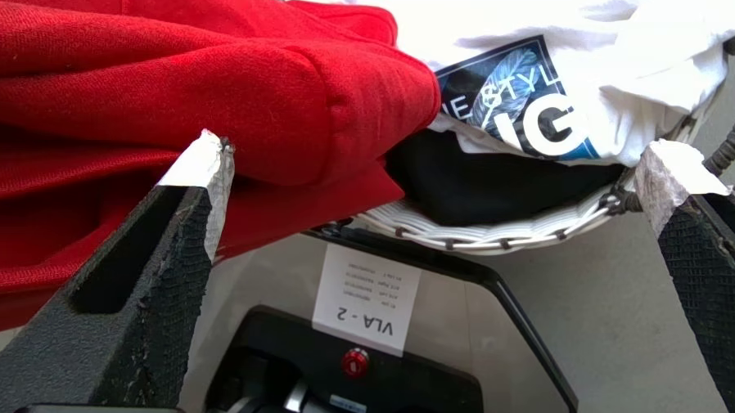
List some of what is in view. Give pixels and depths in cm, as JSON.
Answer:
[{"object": "laundry basket", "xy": [491, 232], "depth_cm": 44.5}, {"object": "white printed shirt", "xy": [563, 2], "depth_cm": 37.3}]

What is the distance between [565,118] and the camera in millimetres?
389

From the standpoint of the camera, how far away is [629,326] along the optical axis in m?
0.724

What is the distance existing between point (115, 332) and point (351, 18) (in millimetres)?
377

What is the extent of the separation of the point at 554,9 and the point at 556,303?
1.593 feet

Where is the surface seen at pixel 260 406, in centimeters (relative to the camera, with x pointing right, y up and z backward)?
(-10.1, -19.1, -52.9)

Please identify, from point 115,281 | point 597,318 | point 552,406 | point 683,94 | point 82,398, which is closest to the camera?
point 82,398

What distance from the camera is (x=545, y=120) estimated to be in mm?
395

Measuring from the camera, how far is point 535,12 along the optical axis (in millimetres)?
380

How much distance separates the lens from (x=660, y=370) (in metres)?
0.719

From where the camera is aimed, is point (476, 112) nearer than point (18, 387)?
No

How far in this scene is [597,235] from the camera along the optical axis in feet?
2.364

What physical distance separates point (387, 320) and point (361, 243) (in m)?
0.085

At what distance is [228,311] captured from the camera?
627mm

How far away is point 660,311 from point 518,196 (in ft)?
1.357

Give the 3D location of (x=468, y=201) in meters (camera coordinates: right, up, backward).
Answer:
(0.088, 0.005, -0.454)

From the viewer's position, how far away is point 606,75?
1.203ft

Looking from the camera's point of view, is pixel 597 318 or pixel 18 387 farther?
pixel 597 318
